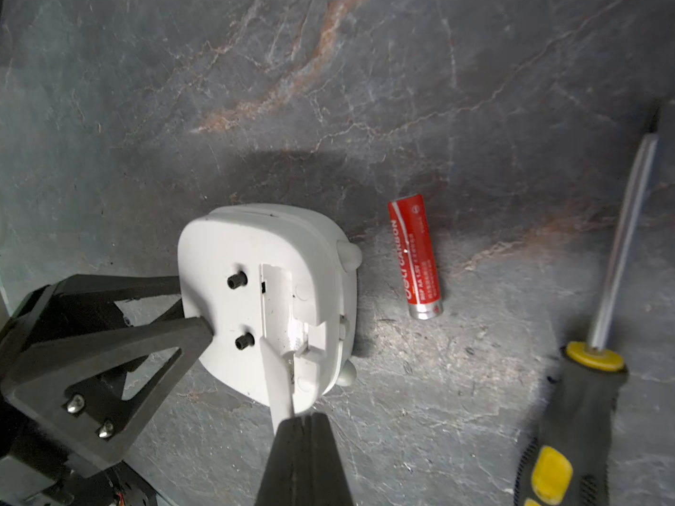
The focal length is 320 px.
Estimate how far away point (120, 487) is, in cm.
41.9
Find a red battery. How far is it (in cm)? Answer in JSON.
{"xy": [405, 210], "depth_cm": 12.4}
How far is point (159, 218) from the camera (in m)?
0.23
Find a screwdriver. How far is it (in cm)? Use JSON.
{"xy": [561, 479], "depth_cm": 11.1}
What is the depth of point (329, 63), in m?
0.14
